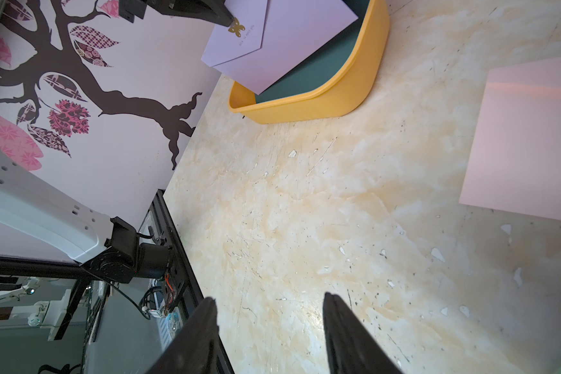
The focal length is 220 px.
**Question:** To avoid crossing, the arm entering from the image's left edge should take which object, the lilac envelope at (255, 57) or the pale pink envelope at (525, 176)?
**Answer:** the lilac envelope

**Question:** If the robot clears objects from left to right in the image, which does it pick first, the lilac envelope at (255, 57) or the pale pink envelope at (525, 176)?
**Answer:** the lilac envelope

**Question:** In pixel coordinates with the origin at the top-left and y increasing downward, which has the smaller y value: the pale pink envelope at (525, 176) or the lilac envelope at (255, 57)?
**Answer:** the lilac envelope

